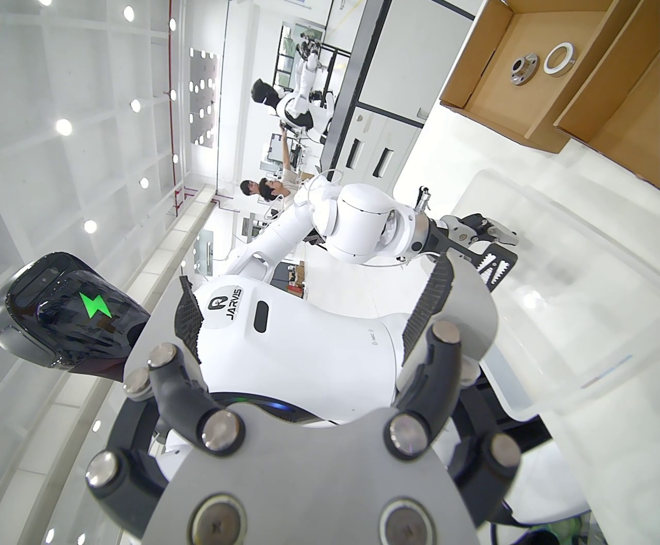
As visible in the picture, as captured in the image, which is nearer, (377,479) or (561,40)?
(377,479)

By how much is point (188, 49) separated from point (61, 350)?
19.905ft

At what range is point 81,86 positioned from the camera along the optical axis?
2864mm

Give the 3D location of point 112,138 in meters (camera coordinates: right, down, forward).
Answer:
(-3.030, -1.835, 3.573)

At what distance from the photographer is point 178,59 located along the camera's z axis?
432.1 cm

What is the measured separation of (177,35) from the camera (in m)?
4.110

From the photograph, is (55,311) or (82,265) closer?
(55,311)

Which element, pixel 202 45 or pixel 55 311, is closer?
pixel 55 311

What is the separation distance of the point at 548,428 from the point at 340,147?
99.3 centimetres

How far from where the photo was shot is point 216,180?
583.5 cm

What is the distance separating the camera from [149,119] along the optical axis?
4.207m

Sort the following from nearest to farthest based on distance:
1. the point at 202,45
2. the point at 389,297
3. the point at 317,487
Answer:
the point at 317,487 < the point at 389,297 < the point at 202,45

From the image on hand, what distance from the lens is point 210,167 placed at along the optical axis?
5700mm

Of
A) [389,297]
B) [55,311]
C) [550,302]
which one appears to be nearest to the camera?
[550,302]

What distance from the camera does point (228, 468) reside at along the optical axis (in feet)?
0.164

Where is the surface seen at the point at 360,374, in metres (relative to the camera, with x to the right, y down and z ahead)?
(0.076, 0.201, 0.435)

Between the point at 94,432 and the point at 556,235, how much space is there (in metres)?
5.341

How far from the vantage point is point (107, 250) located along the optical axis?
401.0 centimetres

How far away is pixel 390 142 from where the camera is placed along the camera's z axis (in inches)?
39.75

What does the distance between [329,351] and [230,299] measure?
196 mm

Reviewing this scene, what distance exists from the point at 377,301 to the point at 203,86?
17.681ft

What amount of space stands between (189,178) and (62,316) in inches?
252.10

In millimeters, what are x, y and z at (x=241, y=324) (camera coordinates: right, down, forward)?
(-121, 101, 396)
